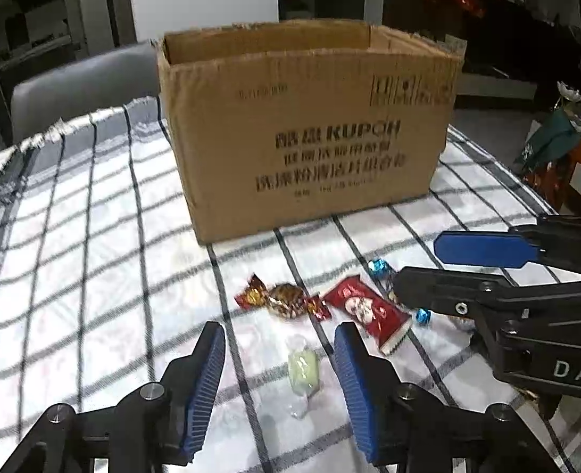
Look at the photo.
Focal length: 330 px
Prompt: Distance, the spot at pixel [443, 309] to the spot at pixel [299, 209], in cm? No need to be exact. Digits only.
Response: 17

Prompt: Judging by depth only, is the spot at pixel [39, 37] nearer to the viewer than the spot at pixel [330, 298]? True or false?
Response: false

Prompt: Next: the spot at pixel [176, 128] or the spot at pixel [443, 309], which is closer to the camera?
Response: spot at pixel [443, 309]

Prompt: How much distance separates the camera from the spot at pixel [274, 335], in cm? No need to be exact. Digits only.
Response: 21

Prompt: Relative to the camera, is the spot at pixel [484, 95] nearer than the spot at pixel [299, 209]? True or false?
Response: false

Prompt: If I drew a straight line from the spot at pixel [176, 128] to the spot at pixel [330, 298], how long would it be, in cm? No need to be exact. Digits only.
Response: 15

